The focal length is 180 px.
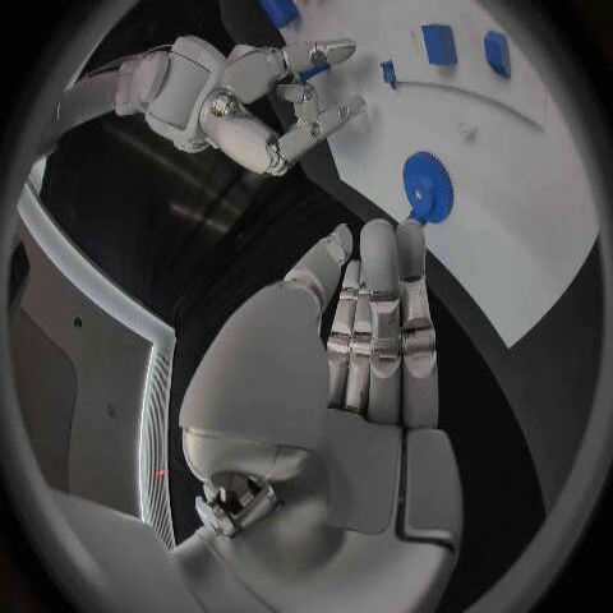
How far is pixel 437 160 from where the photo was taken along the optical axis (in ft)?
0.358

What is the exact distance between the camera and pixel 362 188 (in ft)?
0.936

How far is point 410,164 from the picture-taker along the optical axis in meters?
0.131

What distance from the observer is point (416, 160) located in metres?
0.123

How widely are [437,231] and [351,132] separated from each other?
0.162 m

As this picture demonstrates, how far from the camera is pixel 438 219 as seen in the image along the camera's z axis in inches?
5.37

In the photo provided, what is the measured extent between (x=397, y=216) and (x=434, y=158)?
125 millimetres

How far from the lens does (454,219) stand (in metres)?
0.129

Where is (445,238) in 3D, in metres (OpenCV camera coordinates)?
(0.156, -0.063, 0.158)

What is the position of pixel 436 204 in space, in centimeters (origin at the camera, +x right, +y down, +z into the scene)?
(12.0, -7.7, 12.8)

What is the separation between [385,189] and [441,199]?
0.120 metres

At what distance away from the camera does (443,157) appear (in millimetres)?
100

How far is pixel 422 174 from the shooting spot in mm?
124

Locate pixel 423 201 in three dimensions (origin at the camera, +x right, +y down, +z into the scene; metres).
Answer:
(0.109, -0.081, 0.134)

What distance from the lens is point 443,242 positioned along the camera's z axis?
6.42 inches
